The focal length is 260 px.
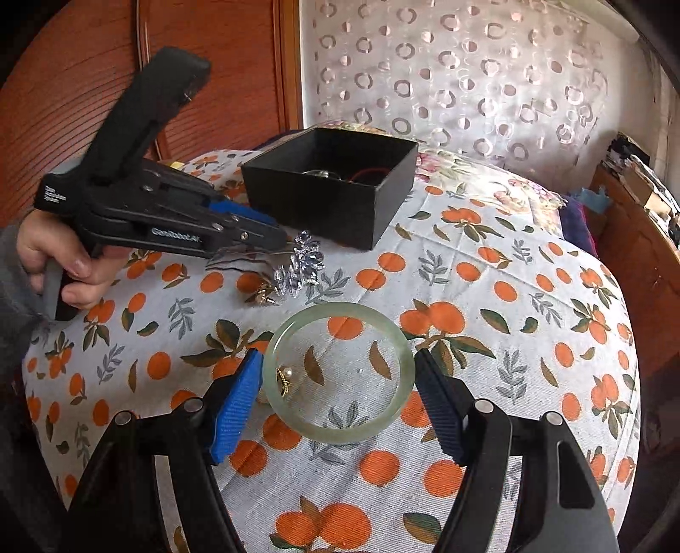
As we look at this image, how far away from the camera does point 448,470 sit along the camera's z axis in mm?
100

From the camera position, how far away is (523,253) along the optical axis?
0.675ft

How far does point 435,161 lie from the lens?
100.4 centimetres

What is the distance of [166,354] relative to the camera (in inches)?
5.73

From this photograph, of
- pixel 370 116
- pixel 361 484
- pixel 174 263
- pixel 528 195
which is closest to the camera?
pixel 361 484

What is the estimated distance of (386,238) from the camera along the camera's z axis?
0.217 metres

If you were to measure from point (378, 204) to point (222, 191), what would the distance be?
213 mm

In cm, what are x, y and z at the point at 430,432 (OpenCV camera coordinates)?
(4.8, 7.6, 11.6)

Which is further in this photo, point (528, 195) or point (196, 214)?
point (528, 195)

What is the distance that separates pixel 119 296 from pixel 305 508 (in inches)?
9.00

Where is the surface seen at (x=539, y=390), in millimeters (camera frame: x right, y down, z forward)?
(129, 66, 122)

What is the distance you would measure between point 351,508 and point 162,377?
136mm

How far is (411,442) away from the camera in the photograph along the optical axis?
0.113 meters

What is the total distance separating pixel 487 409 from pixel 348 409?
0.253 ft

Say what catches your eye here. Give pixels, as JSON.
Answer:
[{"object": "bangle", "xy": [338, 371]}]

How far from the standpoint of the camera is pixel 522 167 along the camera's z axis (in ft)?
4.788

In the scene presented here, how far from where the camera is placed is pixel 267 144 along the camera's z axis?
3.456ft

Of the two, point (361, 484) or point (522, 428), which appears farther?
point (361, 484)
